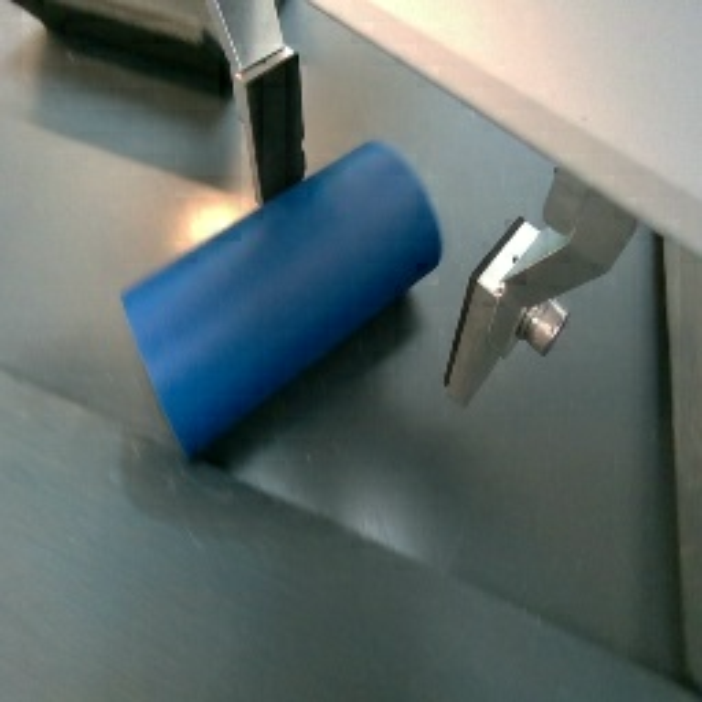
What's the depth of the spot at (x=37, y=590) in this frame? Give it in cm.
8.6
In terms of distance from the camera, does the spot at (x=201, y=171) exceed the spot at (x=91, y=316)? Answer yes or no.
yes
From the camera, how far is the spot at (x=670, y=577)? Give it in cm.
13.5
